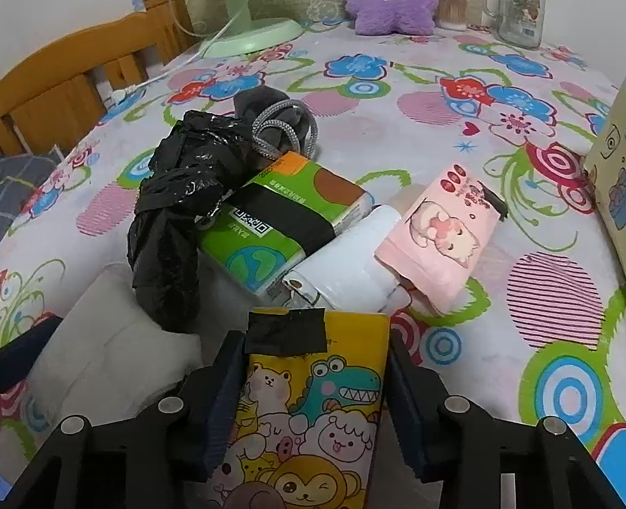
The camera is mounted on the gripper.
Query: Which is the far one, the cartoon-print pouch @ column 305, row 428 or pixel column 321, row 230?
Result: pixel column 321, row 230
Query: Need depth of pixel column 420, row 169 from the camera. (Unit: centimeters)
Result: 20.1cm
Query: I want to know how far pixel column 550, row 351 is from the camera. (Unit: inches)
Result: 4.6in
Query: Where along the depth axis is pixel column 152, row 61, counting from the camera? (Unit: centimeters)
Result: 59.5cm
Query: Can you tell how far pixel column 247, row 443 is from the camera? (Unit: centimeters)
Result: 9.1cm
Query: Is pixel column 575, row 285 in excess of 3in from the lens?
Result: yes
